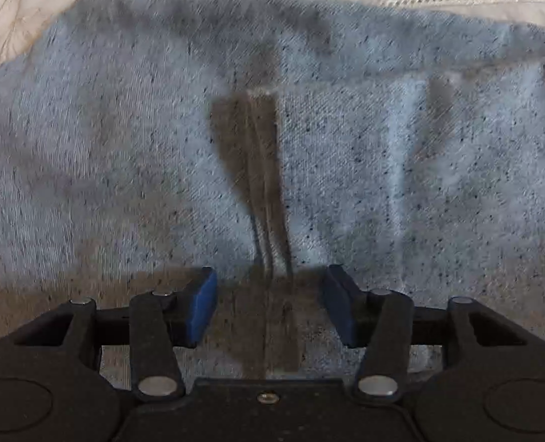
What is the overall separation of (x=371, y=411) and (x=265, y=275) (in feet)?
0.282

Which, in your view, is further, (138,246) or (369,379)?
(138,246)

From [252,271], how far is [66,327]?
2.89 inches

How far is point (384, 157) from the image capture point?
0.136 m

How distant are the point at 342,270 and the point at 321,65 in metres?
0.084

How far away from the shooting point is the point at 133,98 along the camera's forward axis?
149 mm

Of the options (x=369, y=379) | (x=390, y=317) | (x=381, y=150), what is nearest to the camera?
(x=369, y=379)

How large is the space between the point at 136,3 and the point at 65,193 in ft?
0.320

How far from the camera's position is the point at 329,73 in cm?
14.6

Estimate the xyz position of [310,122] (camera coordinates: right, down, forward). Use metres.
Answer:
(0.014, -0.036, 0.134)

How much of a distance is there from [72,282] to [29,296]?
0.027m

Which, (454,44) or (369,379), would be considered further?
(454,44)

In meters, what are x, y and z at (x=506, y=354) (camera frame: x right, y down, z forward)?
(0.048, 0.029, 0.063)

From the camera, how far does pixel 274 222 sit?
0.138m

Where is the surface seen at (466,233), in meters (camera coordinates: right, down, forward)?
(0.079, 0.006, 0.137)

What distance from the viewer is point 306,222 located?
0.136 m

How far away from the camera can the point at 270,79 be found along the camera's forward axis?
5.75 inches

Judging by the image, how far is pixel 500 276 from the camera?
0.444 ft

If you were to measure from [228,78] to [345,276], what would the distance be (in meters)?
0.094

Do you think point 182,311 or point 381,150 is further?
point 381,150

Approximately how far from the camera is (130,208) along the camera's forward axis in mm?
147

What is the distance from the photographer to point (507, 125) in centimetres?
13.4

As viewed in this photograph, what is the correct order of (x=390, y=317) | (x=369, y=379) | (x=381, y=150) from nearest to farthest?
(x=369, y=379) < (x=390, y=317) < (x=381, y=150)
